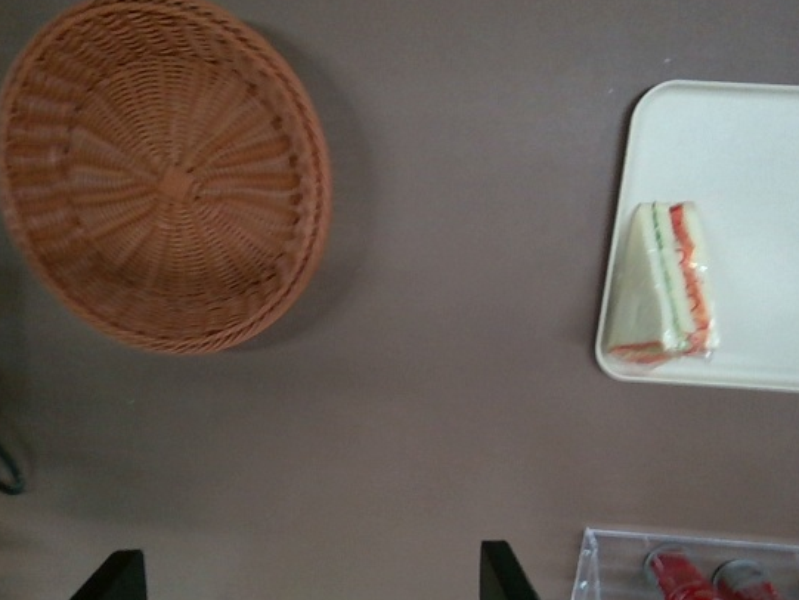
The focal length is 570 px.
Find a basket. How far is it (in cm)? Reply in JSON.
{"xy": [161, 166], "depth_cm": 51.3}
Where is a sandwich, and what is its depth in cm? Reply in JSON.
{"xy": [666, 284], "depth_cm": 46.5}
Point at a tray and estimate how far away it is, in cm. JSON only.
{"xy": [777, 178], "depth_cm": 49.8}
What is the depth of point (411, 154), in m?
0.512
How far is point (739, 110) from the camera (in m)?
0.484
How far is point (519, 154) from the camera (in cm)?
50.7
